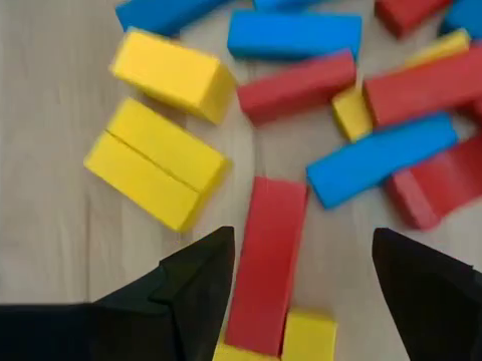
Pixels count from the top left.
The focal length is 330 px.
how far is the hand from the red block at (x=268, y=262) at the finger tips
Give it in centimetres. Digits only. 6.8
